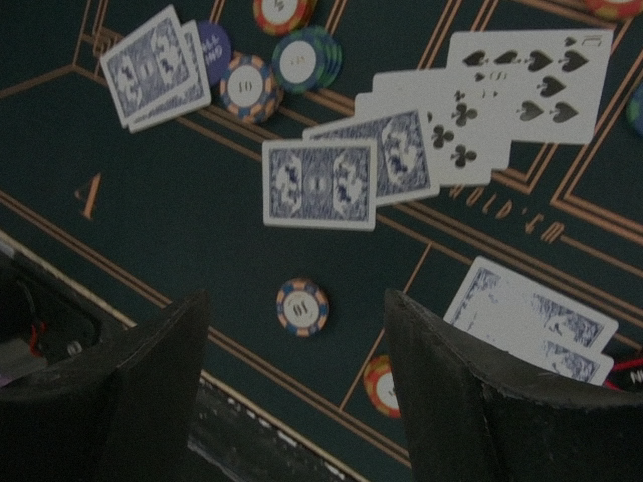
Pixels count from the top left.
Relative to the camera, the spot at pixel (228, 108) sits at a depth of 0.31 m.
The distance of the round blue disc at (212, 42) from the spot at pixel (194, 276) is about 0.19 m.
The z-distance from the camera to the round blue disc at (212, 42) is 0.33 m.
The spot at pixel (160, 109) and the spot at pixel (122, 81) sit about 0.05 m from each other.
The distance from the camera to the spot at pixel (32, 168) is 0.41 m.
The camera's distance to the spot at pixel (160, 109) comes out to 0.35 m.
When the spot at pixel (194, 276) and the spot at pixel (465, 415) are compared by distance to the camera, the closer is the spot at pixel (465, 415).
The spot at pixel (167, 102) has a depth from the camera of 0.35 m.
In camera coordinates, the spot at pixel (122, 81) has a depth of 0.36 m.
